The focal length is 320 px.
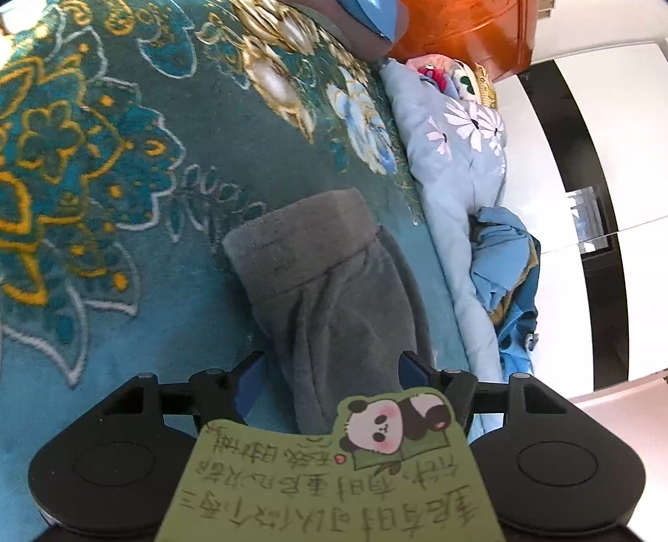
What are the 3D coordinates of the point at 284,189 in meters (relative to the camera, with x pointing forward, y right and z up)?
(0.239, -0.039, 0.064)

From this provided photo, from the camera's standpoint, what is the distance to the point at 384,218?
1.342ft

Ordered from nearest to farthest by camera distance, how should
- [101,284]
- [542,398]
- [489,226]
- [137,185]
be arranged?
1. [542,398]
2. [101,284]
3. [137,185]
4. [489,226]

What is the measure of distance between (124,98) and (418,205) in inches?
20.65

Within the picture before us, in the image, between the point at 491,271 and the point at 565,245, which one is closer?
the point at 491,271

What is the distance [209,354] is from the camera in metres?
0.145

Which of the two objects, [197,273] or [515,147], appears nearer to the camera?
[197,273]

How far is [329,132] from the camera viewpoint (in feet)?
1.126

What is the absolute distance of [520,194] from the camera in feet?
5.082

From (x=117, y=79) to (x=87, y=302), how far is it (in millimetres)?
126

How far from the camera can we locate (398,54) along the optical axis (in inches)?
33.09

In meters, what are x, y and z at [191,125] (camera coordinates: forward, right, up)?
(0.169, -0.090, 0.092)

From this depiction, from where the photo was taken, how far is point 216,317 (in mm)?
155

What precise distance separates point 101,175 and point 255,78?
0.189 metres

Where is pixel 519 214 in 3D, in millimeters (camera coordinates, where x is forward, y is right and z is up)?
(1579, 1070, 331)

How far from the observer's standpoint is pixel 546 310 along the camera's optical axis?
1606 millimetres

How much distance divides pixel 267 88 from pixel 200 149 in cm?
12.8

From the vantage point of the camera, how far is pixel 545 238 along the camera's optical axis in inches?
60.31

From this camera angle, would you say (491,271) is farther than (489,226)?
No

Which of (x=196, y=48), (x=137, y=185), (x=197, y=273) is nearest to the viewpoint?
(x=137, y=185)

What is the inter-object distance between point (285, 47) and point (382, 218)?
25.4cm

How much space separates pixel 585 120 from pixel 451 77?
1.169 m

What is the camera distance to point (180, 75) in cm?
16.6
